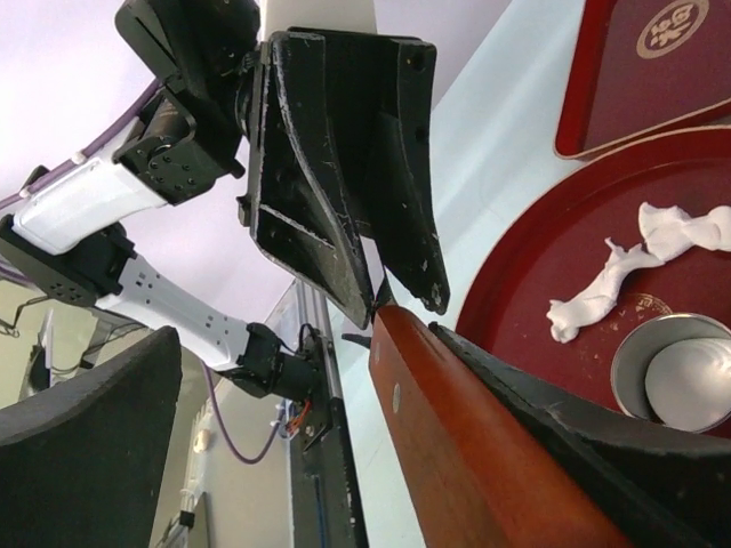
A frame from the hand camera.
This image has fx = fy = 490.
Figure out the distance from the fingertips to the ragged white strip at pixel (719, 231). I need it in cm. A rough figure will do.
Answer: 30
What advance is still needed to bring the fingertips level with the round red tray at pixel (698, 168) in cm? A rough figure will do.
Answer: 20
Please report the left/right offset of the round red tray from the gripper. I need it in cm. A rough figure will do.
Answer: right: 28
